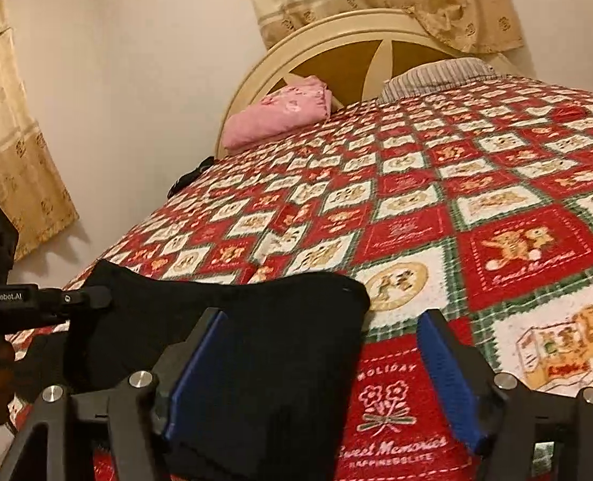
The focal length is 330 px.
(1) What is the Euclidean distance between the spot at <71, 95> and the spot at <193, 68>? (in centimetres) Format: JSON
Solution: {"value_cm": 84}
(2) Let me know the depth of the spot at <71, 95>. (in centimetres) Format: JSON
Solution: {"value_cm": 156}
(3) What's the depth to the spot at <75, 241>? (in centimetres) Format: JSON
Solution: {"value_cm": 154}
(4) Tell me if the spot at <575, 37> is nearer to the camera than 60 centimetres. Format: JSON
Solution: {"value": false}
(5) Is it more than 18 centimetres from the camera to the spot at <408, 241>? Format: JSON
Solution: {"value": true}
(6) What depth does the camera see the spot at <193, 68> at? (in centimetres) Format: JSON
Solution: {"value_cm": 191}
